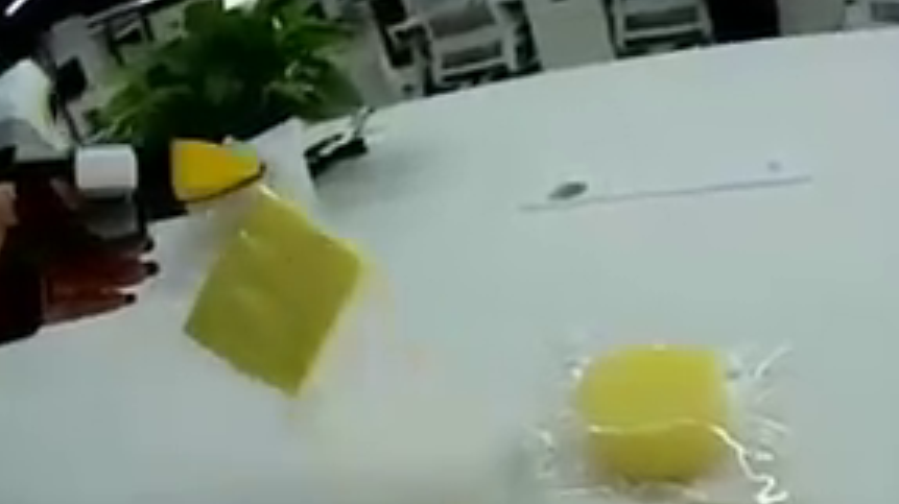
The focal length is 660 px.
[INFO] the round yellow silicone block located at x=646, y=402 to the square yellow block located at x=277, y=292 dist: 19.3 cm
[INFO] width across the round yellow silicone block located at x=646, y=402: 7.7 cm
